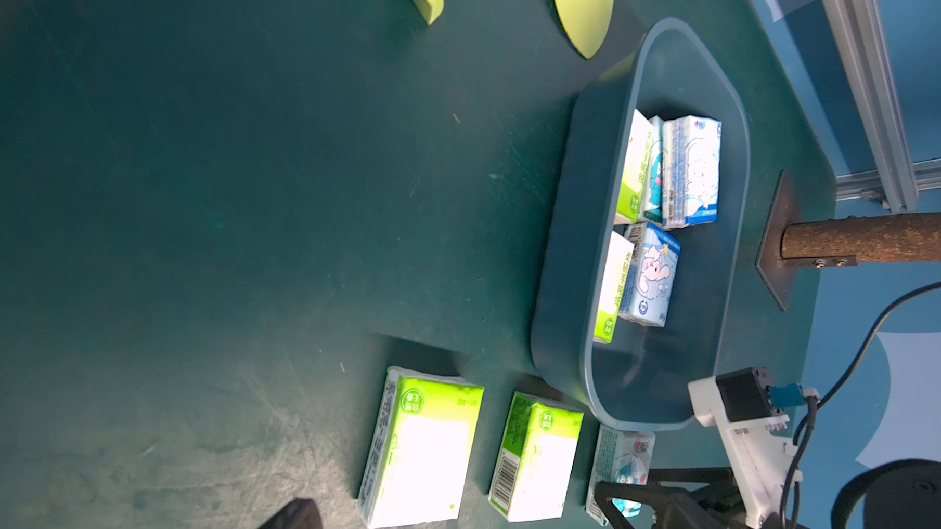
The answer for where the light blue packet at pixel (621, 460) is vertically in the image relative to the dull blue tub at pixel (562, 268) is down.
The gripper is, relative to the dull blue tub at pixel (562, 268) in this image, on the left.
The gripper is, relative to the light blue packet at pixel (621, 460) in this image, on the left.
